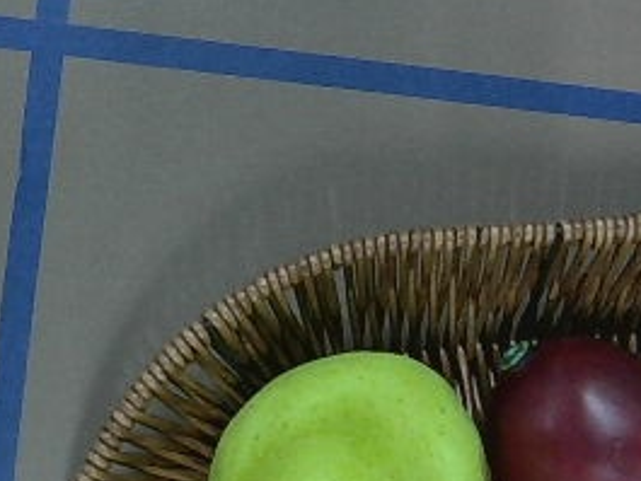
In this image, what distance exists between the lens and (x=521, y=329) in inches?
13.35

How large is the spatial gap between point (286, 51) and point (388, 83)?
0.112 feet

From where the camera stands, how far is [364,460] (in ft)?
0.920

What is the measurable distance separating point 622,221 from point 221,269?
0.120 m

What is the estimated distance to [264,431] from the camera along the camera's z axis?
11.50 inches

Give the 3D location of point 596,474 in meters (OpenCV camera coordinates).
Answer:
(0.072, 0.062, 0.297)

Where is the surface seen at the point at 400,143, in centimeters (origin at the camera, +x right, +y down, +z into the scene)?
(2.5, -3.1, 36.0)

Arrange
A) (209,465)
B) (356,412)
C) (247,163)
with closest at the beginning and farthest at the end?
(356,412) → (209,465) → (247,163)

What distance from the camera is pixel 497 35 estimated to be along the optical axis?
0.366 m

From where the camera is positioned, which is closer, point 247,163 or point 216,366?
point 216,366

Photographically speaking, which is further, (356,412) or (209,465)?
(209,465)

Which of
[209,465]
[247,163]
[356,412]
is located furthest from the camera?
[247,163]

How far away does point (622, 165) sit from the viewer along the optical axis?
37.0 cm

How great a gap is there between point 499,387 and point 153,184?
12.2cm

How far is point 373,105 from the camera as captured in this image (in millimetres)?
359

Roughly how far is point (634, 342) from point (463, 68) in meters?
0.101

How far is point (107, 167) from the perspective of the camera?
345 millimetres

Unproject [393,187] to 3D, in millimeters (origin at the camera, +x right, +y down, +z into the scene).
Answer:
(23, -17, 359)

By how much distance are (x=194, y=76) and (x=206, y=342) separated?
3.69 inches

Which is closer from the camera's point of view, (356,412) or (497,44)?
(356,412)

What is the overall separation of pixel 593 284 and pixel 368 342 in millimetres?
66

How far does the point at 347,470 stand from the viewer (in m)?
0.279

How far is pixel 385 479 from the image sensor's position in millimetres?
278
